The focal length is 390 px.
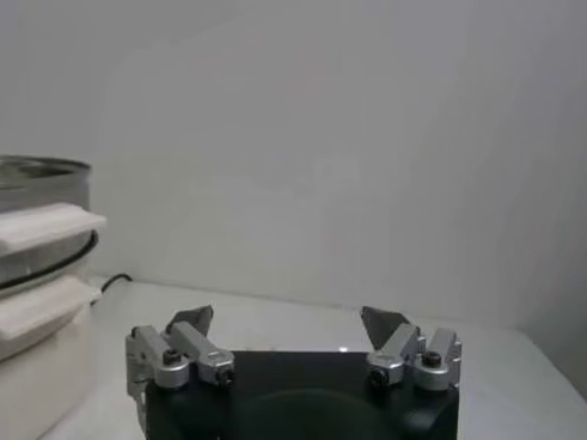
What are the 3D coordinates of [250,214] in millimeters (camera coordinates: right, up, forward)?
(-68, 8, 605)

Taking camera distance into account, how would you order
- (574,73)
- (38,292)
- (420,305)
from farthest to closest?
(420,305)
(574,73)
(38,292)

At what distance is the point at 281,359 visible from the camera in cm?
16.2

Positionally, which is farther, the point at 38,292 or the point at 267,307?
the point at 267,307

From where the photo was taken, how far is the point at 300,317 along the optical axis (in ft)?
1.894

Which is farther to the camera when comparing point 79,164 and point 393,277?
point 393,277

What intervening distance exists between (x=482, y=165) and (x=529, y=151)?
0.191 feet

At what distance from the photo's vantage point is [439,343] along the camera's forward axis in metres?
0.167

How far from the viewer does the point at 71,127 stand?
0.627 meters

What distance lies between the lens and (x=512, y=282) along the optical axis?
0.576 m

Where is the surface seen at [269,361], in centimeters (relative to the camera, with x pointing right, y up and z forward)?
(-1.0, -5.8, 16.1)

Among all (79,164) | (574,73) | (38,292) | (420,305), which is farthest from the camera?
(420,305)

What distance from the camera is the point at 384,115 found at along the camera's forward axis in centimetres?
54.7

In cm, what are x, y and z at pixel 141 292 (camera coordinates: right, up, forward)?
(-24.7, -11.7, 62.0)

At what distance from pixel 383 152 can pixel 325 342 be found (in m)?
0.272

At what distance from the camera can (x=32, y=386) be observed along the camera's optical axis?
0.297 metres

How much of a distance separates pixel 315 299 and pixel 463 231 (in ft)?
0.783

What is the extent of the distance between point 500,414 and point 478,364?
3.61 inches

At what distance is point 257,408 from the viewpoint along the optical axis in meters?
0.130

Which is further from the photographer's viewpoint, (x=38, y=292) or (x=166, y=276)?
(x=166, y=276)

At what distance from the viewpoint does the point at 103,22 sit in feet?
1.917

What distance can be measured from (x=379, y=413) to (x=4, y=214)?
0.263 metres

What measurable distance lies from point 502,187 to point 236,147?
0.380m
